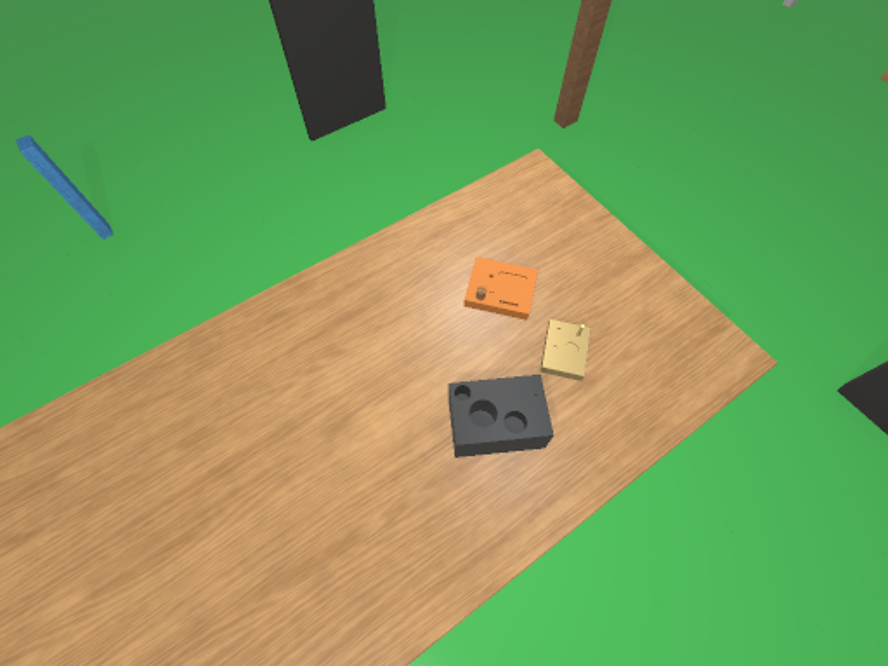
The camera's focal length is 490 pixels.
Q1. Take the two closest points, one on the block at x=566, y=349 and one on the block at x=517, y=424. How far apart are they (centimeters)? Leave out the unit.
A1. 4

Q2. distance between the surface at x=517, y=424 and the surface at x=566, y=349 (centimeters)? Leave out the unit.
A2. 18

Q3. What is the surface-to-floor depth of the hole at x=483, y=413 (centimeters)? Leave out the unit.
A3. 5

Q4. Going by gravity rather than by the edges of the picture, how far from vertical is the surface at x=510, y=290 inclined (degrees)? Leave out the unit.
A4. 89

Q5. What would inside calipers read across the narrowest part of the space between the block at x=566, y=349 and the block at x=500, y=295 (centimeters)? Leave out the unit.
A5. 4

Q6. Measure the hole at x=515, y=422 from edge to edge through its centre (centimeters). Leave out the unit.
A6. 4

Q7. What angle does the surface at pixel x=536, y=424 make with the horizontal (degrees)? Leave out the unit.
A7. 1

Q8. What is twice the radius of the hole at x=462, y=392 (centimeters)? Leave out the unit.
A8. 3

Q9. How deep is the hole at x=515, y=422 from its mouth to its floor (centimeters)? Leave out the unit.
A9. 3

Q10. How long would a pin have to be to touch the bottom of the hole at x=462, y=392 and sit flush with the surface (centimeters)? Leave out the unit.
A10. 4

